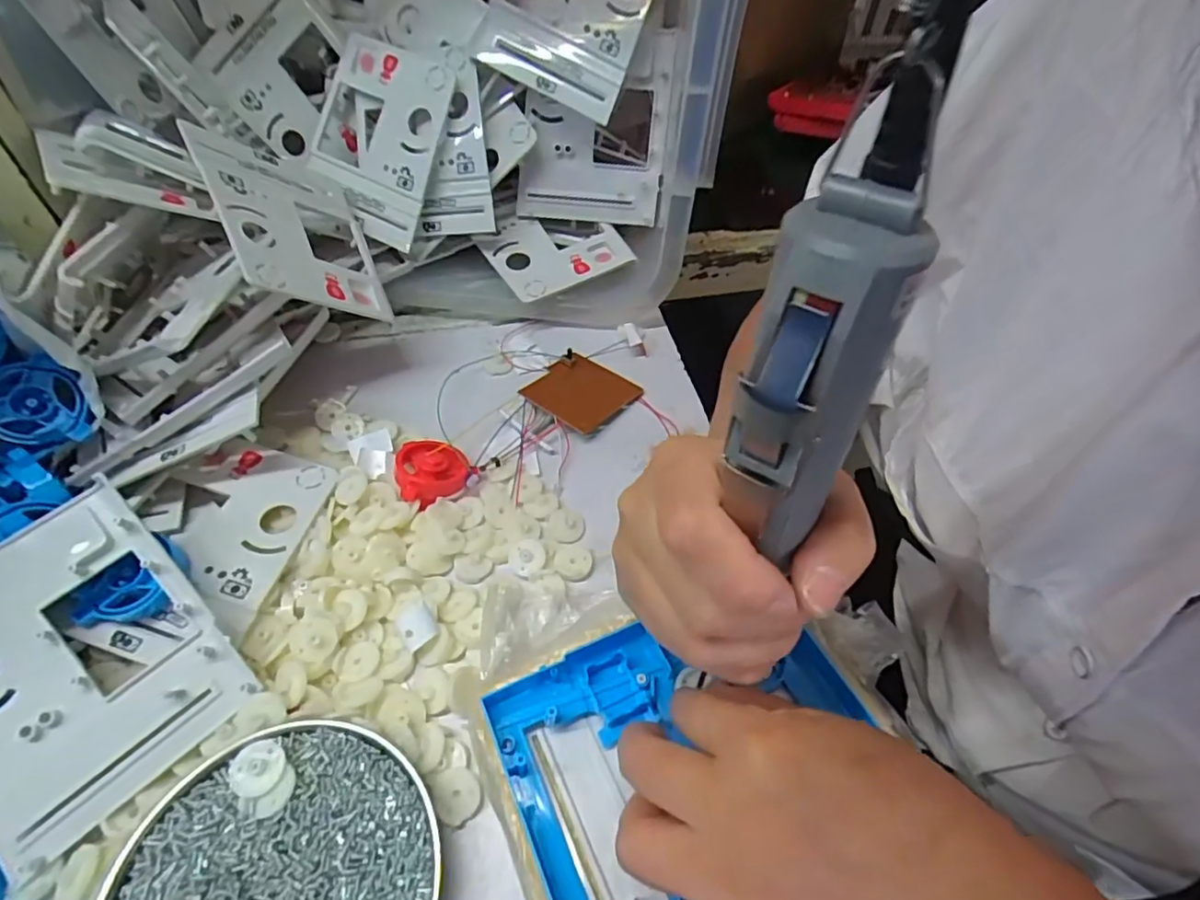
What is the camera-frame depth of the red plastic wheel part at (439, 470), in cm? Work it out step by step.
Edges: (393, 473), (475, 473)
True span across the line of sight: about 5.5 cm
Span in the image = 475 - 393 = 82 px
Focal length: about 600 px
Depth = focal length * true span / span in the image = 600 * 5.5 / 82 = 40.2 cm
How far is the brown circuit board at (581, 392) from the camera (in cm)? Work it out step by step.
Edges: (519, 391), (643, 392)
True span across the line of sight: about 9.6 cm
Span in the image = sqrt((643 - 519)^2 + (392 - 391)^2) = 124 px
Depth = focal length * true span / span in the image = 600 * 9.6 / 124 = 46.5 cm
